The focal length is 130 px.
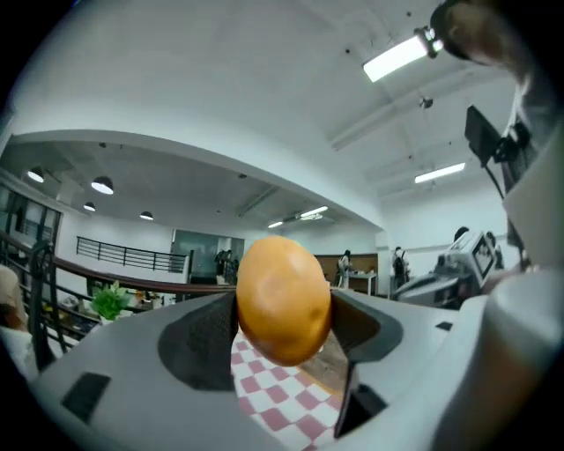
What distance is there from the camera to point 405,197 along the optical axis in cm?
325.5

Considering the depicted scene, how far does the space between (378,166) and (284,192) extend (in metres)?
2.986

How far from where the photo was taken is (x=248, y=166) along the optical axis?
128.7 centimetres

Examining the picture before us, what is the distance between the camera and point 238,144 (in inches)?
47.90

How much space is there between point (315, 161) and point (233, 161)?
1.322 metres

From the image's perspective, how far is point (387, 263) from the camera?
11.202 ft

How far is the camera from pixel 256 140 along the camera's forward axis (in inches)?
53.50

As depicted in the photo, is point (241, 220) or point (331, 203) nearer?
point (331, 203)

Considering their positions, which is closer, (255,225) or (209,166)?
(209,166)

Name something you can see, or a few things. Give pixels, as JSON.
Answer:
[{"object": "food", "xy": [282, 300]}]

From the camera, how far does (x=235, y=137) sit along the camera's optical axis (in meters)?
1.213

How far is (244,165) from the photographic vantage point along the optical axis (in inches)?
49.56

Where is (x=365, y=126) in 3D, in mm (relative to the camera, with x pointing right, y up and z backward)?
(1461, 1796, -1800)

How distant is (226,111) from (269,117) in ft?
1.983

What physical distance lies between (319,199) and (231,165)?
1330 millimetres

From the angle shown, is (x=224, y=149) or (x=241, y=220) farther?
(x=241, y=220)

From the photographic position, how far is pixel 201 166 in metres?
3.117

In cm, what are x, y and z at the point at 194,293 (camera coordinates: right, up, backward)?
(-68.7, -51.7, -85.8)
